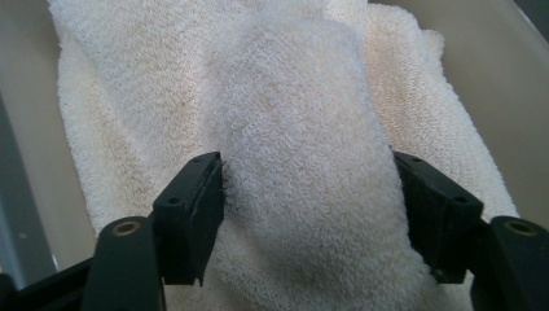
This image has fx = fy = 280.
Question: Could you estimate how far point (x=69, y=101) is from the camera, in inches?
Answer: 4.0 in.

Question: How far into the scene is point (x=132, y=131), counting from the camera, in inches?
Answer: 4.0 in.

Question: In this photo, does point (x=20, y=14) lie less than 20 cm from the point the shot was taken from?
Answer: Yes.

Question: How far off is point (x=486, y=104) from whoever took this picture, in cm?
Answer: 13.6 cm.

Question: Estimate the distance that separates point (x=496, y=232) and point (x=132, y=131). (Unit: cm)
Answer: 11.2 cm.

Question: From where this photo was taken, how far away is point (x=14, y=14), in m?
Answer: 0.115 m.

